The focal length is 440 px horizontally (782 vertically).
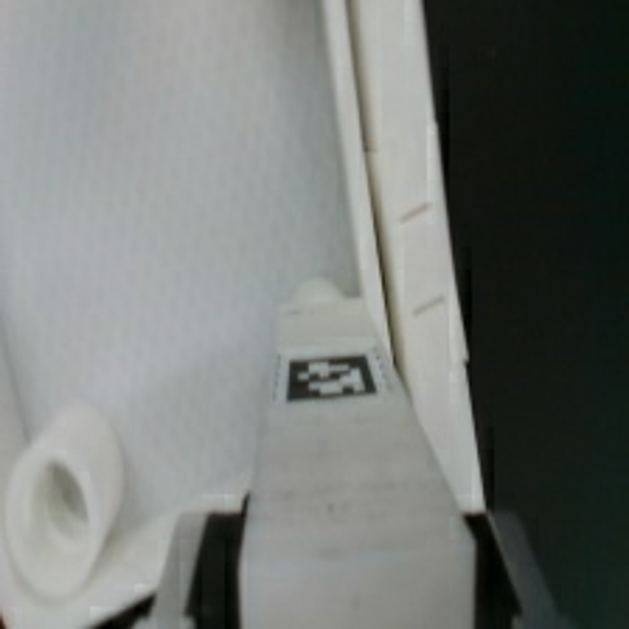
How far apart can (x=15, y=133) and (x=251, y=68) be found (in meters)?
0.092

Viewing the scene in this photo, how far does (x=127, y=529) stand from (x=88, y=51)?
10.9 centimetres

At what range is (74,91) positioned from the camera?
17.0 cm

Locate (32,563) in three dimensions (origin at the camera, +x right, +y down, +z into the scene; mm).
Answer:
(-113, 56, 175)

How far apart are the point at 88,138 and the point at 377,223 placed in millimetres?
113

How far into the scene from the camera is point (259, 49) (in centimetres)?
17.1

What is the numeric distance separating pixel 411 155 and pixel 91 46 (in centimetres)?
12.2

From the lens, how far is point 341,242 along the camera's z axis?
0.592 feet

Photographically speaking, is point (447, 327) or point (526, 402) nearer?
point (447, 327)

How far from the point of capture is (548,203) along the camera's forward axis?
0.186 metres

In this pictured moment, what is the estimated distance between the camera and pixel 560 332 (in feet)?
0.632

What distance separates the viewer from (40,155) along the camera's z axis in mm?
172

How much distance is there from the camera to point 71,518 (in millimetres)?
184

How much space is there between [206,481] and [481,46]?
0.151 m

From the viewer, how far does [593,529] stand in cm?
20.6

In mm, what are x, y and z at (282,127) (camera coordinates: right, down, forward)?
(-14, -40, 175)

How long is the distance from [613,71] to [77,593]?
9.67 inches

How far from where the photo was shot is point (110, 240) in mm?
177

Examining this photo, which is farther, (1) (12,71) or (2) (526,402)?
(2) (526,402)

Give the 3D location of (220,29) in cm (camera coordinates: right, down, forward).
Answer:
(-3.8, -6.0, 17.0)
